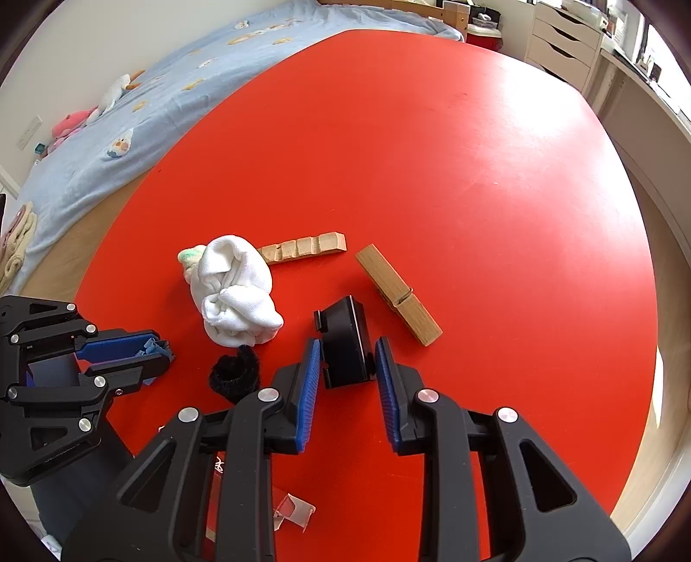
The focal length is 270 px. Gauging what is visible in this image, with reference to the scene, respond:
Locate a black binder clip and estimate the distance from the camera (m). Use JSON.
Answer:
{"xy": [346, 342], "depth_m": 0.121}

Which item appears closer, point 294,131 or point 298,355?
point 298,355

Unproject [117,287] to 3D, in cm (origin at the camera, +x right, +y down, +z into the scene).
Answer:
(-19.3, 0.7, 16.5)

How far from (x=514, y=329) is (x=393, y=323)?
7.0 cm

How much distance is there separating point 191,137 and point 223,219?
0.16 m

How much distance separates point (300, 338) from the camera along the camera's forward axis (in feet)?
0.45

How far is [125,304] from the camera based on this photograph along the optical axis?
15.7 centimetres

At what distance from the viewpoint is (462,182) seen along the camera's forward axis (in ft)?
0.56

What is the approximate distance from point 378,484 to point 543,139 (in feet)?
1.06

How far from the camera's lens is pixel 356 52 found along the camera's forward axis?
30.5 cm

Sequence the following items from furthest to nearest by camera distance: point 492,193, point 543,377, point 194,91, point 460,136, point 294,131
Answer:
point 194,91 > point 294,131 > point 460,136 > point 492,193 > point 543,377

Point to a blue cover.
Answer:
(150, 94)

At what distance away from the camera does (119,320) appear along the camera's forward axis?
152 millimetres

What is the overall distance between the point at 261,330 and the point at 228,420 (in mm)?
56

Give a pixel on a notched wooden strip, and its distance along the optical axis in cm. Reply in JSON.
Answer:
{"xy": [302, 248], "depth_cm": 15.3}

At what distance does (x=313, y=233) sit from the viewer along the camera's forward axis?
0.533ft

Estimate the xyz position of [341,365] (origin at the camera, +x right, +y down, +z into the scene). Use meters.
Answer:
(-0.001, 0.040, 0.119)

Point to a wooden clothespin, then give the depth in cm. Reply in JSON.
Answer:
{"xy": [397, 293], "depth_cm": 13.2}

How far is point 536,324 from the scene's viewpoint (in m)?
0.12

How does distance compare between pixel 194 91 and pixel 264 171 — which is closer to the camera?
pixel 264 171

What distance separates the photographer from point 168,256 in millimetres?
170
